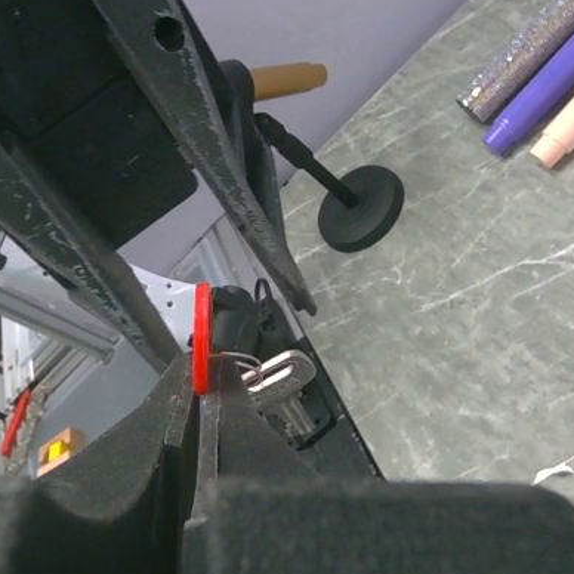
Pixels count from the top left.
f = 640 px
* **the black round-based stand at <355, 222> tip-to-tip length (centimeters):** 10.7
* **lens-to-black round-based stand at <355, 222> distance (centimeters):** 73.0
